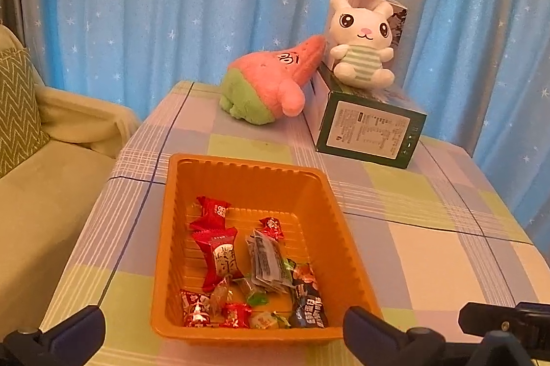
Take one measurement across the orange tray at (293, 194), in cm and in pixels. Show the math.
True size ≈ 21.2 cm
Edges: (158, 245), (361, 264)
Size in the image = √((361 - 158)² + (264 - 245)²) = 204 px
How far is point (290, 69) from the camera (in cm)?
68.6
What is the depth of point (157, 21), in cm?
100.9
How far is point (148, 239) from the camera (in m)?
0.44
